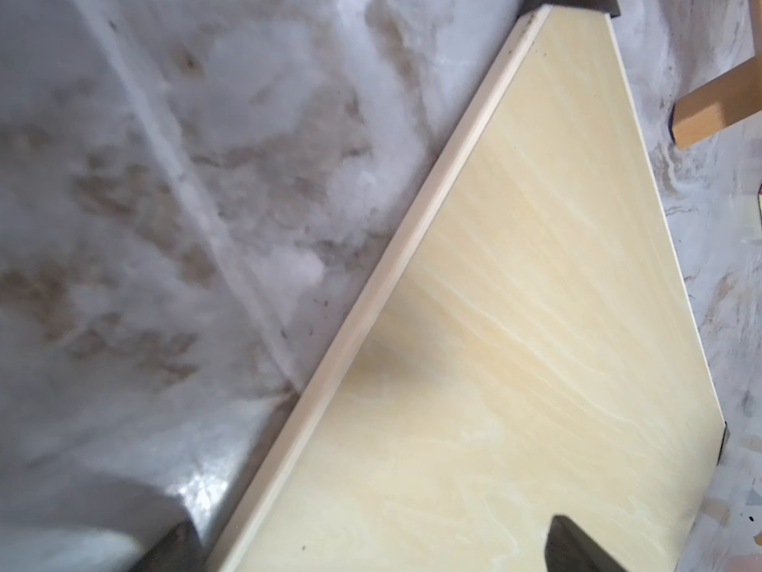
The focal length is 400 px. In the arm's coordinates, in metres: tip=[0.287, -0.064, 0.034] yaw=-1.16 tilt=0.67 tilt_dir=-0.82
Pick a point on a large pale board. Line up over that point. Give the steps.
Large pale board: at (523, 401)
Going straight down, the gripper lands at: (327, 482)
Offset right in the image ≈ 0.098 m
Offset up in the image ≈ -0.006 m (measured in the arm's xy plane; from this camera angle, the point appears above the landing spot)
Image right, in the arm's axes = (cos(yaw), sin(yaw)) = (cos(-1.16), sin(-1.16)) = (0.399, -0.917)
Image up, in the arm's axes = (-sin(yaw), cos(yaw)) = (0.917, 0.399)
Move = offset right * image right + offset up * image up = 0.098 * (0.399, -0.917) + (-0.006) * (0.917, 0.399) = (0.034, -0.092) m
Target = tip + move = (0.287, -0.064) + (0.034, -0.092) = (0.321, -0.156) m
Distance to move = sqrt(0.034^2 + (-0.092)^2) = 0.098 m
Lined up before the move (within 0.02 m)? 0.098 >= 0.02, so no
